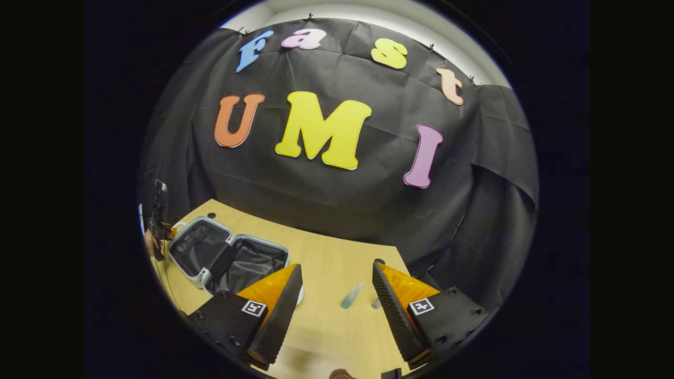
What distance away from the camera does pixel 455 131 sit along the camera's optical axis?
0.657 meters

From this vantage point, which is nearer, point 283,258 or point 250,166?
point 283,258

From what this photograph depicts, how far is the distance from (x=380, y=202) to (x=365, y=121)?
44.0cm

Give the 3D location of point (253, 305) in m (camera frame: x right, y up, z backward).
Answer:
(-0.045, -0.063, -0.073)

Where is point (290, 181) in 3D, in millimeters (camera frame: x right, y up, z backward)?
(-204, 130, -789)

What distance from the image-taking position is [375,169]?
754 millimetres

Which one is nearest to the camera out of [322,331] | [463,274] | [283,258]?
[322,331]

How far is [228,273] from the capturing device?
17.38 inches

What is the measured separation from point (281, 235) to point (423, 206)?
735 mm

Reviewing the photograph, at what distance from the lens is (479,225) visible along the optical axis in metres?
0.743

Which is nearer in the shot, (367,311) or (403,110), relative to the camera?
(367,311)

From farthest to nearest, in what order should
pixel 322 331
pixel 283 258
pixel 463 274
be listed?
pixel 463 274 > pixel 283 258 > pixel 322 331

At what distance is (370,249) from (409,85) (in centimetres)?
96.7

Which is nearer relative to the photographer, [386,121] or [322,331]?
[322,331]

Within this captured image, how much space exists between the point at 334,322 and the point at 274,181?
72.0 cm

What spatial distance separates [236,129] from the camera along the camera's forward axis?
698mm

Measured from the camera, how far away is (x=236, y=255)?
0.525 metres

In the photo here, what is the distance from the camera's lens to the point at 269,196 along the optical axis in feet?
2.708

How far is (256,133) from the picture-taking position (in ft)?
2.302

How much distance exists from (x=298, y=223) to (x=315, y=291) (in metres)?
0.441

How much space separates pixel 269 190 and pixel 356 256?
0.552 meters

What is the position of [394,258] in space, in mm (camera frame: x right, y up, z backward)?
(303, -301, -804)

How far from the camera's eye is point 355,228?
0.882m
